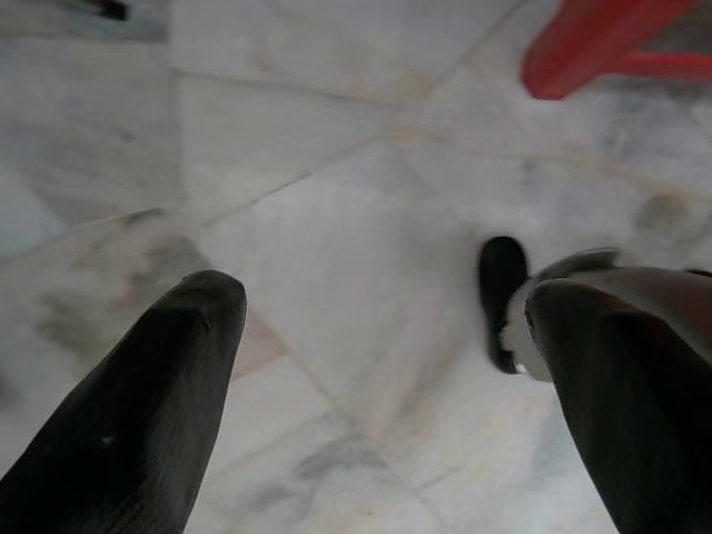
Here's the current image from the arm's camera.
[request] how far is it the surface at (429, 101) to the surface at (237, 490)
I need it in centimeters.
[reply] 65.7
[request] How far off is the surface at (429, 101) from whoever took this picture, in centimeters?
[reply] 62.8
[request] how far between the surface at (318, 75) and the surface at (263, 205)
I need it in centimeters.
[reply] 20.1
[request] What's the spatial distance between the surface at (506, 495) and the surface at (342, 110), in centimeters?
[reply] 61.0
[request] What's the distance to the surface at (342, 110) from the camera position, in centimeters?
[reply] 64.1
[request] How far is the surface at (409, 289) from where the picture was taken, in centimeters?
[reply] 65.3
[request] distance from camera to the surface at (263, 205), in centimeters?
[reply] 66.4
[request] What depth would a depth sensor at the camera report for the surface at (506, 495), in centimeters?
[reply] 66.9
